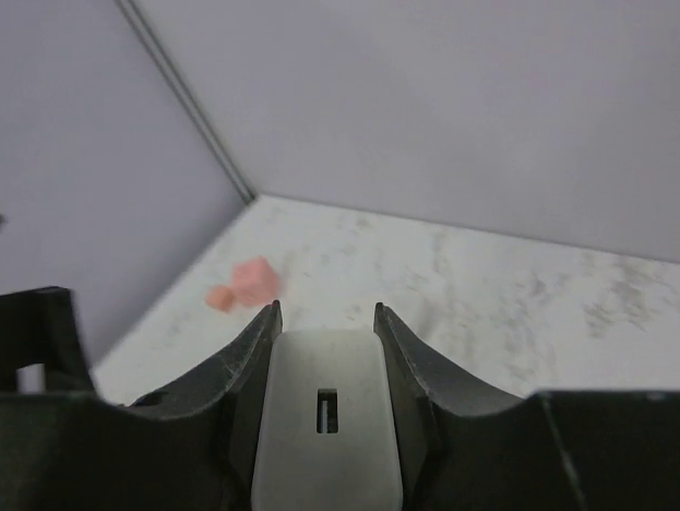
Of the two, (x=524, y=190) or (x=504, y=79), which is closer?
(x=504, y=79)

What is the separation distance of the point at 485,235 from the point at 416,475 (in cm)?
63.5

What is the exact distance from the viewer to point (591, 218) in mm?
556

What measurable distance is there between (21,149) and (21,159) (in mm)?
18

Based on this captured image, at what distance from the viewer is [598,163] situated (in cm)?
49.6

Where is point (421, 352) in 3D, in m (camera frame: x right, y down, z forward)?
(0.019, 0.023, 0.100)

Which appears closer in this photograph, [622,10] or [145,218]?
[622,10]

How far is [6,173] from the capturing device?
0.675 meters

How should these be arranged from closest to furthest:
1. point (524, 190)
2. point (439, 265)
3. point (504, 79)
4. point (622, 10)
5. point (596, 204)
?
point (622, 10), point (504, 79), point (596, 204), point (524, 190), point (439, 265)

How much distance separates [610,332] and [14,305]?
0.573 meters

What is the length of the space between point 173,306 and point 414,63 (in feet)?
2.031

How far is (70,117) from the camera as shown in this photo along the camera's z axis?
2.379ft

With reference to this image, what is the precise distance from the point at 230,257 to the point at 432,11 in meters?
0.591

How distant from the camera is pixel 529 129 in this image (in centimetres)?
51.3

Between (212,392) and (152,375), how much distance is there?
73.3 centimetres

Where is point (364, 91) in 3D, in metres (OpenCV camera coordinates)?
(0.035, -0.237, 0.614)

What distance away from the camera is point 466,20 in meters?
0.460

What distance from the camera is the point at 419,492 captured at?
0.075 meters

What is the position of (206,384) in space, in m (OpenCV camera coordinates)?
(-0.026, 0.025, 0.082)

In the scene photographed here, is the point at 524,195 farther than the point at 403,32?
Yes

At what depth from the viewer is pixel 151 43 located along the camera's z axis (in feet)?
2.563

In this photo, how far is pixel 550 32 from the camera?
42.4 cm

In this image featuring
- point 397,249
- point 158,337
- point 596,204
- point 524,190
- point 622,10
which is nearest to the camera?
point 622,10
